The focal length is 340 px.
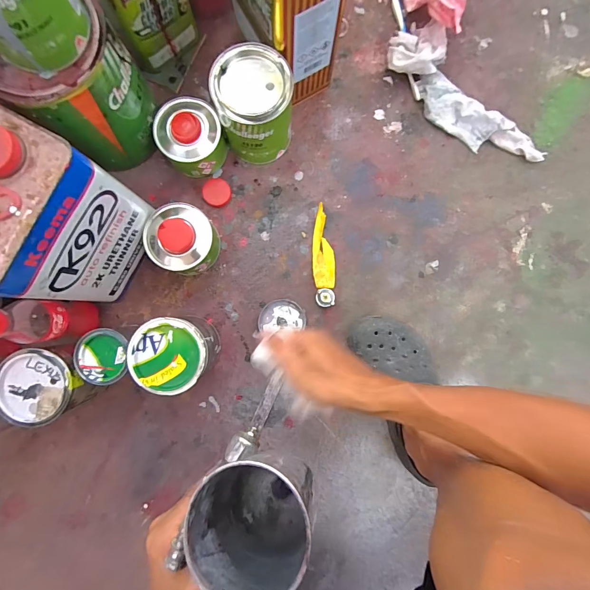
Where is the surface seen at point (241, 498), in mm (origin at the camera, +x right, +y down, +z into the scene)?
(-47, 178, 302)

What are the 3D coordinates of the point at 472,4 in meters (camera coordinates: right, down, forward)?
(0.317, -0.520, 0.616)

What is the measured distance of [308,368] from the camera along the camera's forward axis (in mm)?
360

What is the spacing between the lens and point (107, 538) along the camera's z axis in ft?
1.842

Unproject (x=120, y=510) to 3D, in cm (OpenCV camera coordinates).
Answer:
(-28.5, 35.2, 56.3)

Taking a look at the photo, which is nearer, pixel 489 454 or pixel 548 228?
pixel 489 454

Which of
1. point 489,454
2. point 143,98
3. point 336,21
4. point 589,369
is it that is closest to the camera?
point 489,454

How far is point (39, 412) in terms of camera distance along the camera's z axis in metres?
0.463

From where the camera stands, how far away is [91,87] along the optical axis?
408 mm

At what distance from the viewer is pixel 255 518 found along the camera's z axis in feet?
0.989

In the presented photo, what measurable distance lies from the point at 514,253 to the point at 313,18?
0.471 m

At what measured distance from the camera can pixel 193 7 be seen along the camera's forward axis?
555 millimetres

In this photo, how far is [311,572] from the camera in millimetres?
564

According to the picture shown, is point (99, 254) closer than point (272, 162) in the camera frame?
Yes

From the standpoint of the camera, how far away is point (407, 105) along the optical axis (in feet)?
1.969

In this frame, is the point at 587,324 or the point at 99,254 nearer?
the point at 99,254

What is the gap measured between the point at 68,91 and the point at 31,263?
208 millimetres

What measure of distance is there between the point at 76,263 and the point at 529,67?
795 millimetres

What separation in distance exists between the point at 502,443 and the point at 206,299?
1.471ft

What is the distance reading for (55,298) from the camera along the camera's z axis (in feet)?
1.363

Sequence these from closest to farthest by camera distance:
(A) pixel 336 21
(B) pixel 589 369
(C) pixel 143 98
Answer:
1. (A) pixel 336 21
2. (C) pixel 143 98
3. (B) pixel 589 369

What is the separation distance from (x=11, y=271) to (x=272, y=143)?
38.0 centimetres

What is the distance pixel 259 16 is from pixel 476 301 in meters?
0.533
